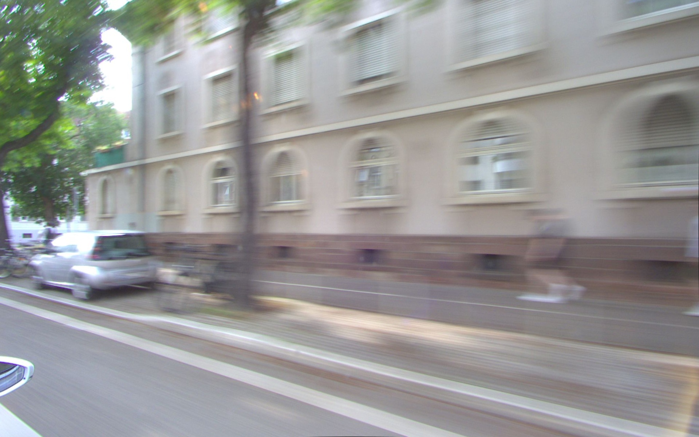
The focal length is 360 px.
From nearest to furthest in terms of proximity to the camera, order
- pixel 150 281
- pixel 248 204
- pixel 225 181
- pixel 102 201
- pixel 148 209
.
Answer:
pixel 248 204 → pixel 150 281 → pixel 225 181 → pixel 148 209 → pixel 102 201

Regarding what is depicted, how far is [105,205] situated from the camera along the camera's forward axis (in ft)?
57.6

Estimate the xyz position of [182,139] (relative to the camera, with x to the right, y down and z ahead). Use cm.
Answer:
(-659, -323, 1403)

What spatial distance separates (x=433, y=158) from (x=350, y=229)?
9.48ft

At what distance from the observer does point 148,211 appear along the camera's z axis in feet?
50.2

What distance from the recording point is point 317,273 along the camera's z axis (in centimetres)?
1036

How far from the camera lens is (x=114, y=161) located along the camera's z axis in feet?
56.0

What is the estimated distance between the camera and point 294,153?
35.6ft

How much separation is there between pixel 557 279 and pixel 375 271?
421 centimetres

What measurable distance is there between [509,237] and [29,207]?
33238 millimetres

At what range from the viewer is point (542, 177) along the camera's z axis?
736 cm

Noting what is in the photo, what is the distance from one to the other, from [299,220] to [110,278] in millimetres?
4954

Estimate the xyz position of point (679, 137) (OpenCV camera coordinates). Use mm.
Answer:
(5868, -1508, 6363)

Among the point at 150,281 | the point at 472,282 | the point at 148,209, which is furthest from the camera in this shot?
the point at 148,209

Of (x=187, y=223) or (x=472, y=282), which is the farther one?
(x=187, y=223)

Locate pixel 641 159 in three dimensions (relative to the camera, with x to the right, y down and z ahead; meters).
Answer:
(5.48, -1.18, 6.72)

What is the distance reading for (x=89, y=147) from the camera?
2334cm

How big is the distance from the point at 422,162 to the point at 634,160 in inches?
162

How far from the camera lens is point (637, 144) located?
6.68 metres

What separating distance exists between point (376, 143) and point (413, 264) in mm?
3232

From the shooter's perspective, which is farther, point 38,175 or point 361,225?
point 38,175

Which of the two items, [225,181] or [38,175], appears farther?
[38,175]

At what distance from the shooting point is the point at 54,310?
6836 mm
